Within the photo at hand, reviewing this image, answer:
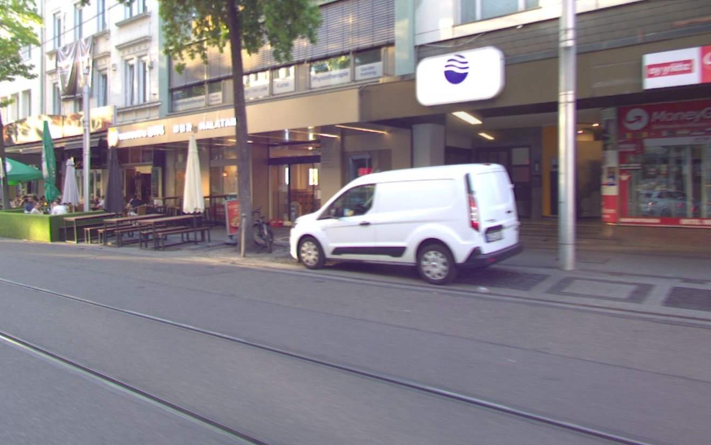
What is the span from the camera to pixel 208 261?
38.2ft

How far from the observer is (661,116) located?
37.7 feet

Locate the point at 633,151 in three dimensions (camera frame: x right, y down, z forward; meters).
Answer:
(5.81, -1.47, 11.80)

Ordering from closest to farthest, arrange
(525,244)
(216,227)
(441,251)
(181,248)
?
(441,251), (525,244), (181,248), (216,227)

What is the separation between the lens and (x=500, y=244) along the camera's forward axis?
28.1ft

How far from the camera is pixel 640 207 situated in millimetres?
12198

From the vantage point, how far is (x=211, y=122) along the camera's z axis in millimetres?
15753

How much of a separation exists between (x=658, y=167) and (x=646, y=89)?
3123 millimetres

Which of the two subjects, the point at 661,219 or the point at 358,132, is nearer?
the point at 661,219

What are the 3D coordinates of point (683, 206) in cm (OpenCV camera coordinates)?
(685, -36, 1197)

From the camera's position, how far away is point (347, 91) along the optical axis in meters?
12.8

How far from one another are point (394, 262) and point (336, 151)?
25.0 feet

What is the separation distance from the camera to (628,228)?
39.2 feet

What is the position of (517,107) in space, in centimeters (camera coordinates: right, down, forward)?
(350, -245, 1190)

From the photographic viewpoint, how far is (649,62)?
9206mm

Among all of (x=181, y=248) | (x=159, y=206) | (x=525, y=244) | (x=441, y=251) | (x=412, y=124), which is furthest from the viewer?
(x=159, y=206)

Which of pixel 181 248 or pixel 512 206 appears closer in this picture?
pixel 512 206

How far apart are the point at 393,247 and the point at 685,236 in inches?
251

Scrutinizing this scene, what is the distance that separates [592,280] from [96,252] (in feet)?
37.1

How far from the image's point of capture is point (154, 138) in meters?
17.5

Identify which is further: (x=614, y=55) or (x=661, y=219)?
(x=661, y=219)

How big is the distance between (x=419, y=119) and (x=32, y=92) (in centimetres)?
2490

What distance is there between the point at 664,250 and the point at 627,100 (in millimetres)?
3055
